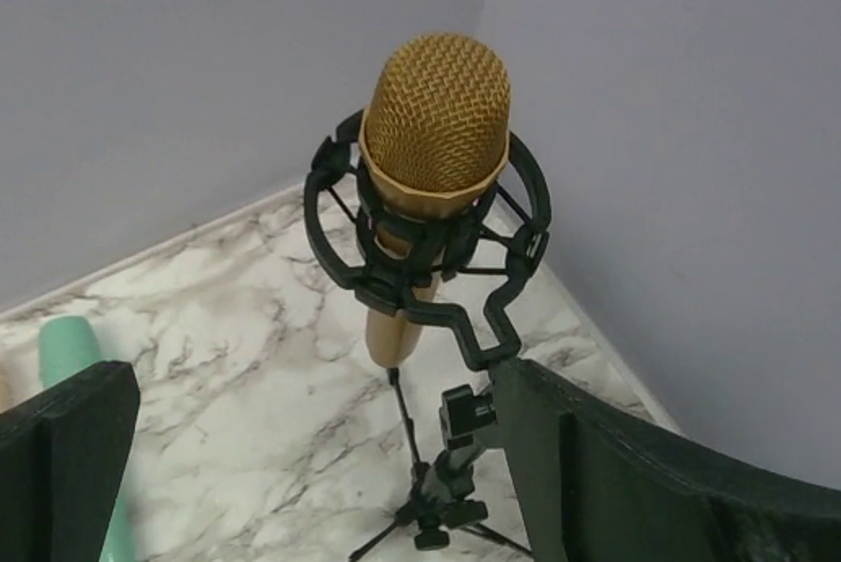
Operator: In image coordinates where x increases rightward, what sign, negative or positive, does the horizontal displacement from the gold microphone near (436, 119) to the teal microphone near (70, 347) have?
Robot: negative
Operator: If the image were flipped vertically, which would be further left, the gold microphone near (436, 119) or the teal microphone near (70, 347)?
Robot: the teal microphone
Operator: Does a band rising from the image's bottom edge touch the gold microphone near (436, 119) before it touches the teal microphone near (70, 347)?
Robot: no
